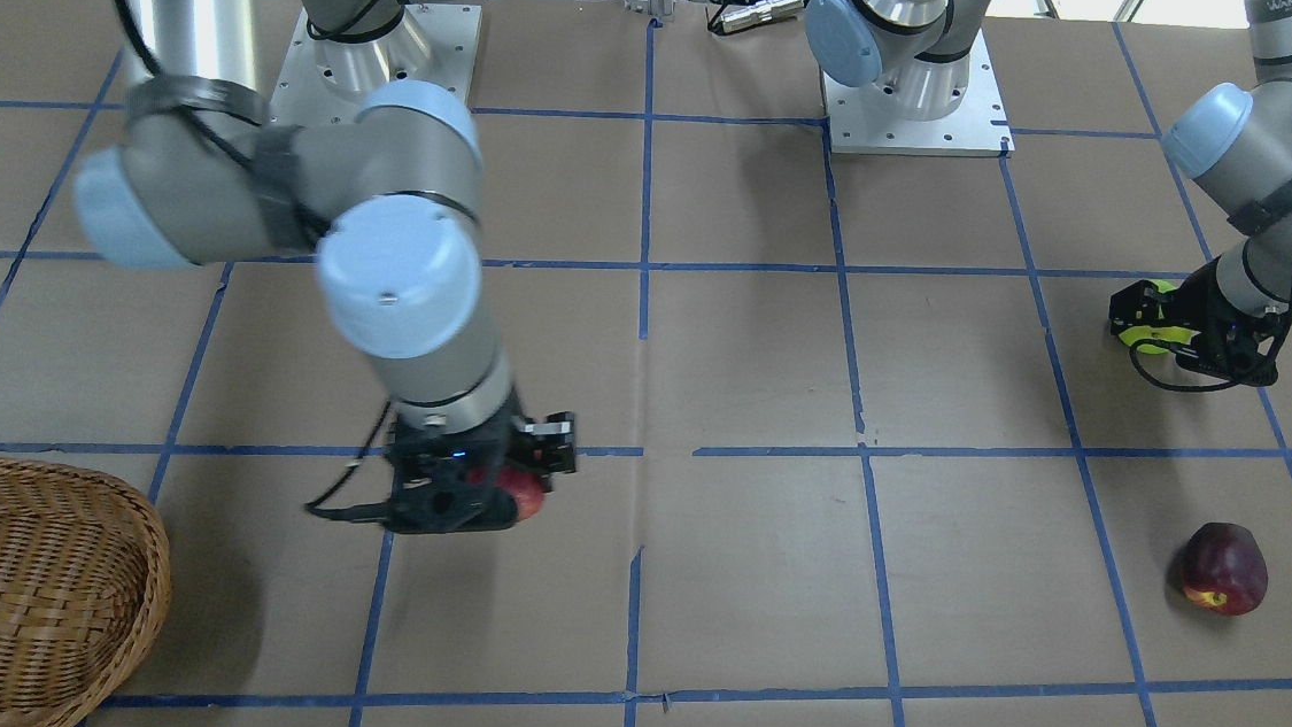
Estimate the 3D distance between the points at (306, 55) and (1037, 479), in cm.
107.8
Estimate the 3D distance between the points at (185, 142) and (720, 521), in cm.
56.6
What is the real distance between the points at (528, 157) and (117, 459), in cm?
56.3
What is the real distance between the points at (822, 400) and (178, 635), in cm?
67.0
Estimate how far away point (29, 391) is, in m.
0.857
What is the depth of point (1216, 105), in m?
0.665
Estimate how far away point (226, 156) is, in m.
0.461
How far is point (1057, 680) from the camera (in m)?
0.757
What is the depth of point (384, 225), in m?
0.416
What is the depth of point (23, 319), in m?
0.900
